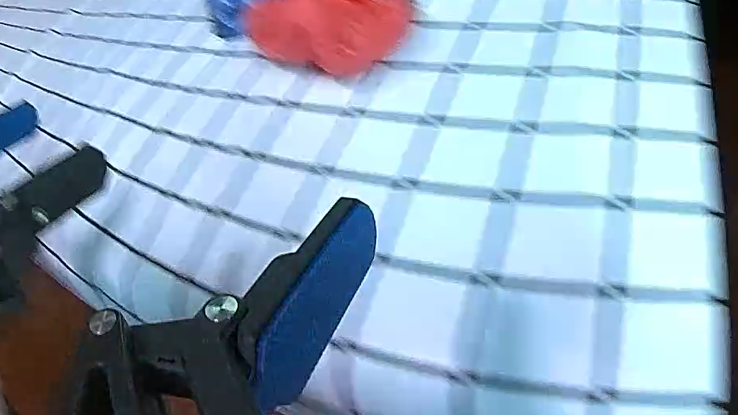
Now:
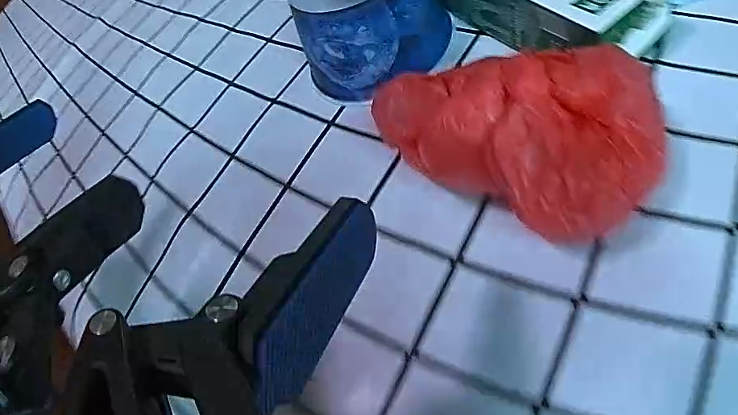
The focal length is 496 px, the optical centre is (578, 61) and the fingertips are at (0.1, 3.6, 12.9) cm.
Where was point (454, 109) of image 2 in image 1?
[284, 6]
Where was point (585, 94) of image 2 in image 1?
out of view
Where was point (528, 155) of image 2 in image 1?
[321, 21]
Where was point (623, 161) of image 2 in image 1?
[374, 19]
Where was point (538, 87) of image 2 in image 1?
out of view
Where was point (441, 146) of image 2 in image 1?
[276, 26]
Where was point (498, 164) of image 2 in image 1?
[306, 29]
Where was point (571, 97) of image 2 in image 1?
out of view
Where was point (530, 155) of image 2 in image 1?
[322, 21]
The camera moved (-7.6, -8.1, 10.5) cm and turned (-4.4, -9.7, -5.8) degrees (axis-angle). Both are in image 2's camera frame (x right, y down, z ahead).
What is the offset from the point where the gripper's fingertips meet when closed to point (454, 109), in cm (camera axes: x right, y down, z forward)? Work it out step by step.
In image 1: (284, 6)
Lens distortion: too large to triangulate
Depth ~ 16.0 cm
Right of the camera = (x - centre x) * depth / focal length = (454 - 578) * 16.0 / 496 = -4.0 cm
Down from the camera = (y - centre y) * depth / focal length = (109 - 61) * 16.0 / 496 = 1.5 cm
Offset = (right, down, depth) - fingertips = (-4.0, 1.5, 16.0) - (0.1, 3.6, 12.9) = (-4.1, -2.1, 3.1) cm
Is that point where the fingertips would close? no
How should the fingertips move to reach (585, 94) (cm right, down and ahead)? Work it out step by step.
In image 1: out of view, so can't triangulate
Depth ~ 15.5 cm
Right of the camera = (x - centre x) * depth / focal length = (585 - 578) * 15.5 / 496 = 0.2 cm
Down from the camera = (y - centre y) * depth / focal length = (94 - 61) * 15.5 / 496 = 1.0 cm
Offset = (right, down, depth) - fingertips = (0.2, 1.0, 15.5) - (0.1, 3.6, 12.9) = (0.1, -2.6, 2.6) cm
Is that point where the fingertips would close? no
